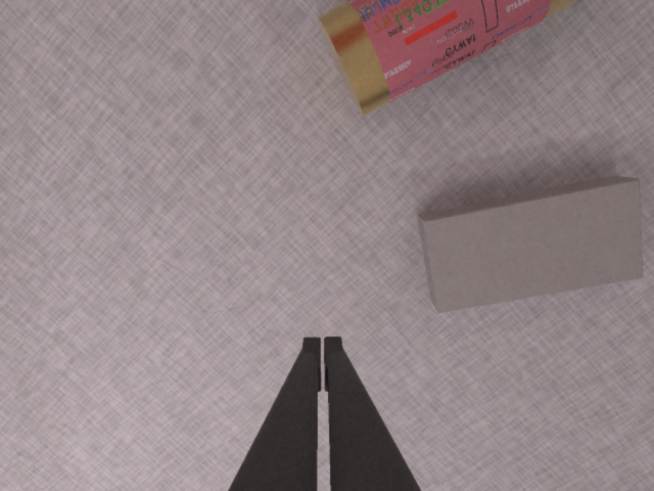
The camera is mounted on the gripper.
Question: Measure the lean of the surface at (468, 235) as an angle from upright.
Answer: 90 deg

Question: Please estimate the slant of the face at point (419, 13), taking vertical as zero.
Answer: 89 deg

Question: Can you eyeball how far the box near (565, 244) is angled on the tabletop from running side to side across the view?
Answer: 12 deg

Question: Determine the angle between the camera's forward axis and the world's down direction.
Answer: 14 deg

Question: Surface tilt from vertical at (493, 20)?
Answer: 49 deg

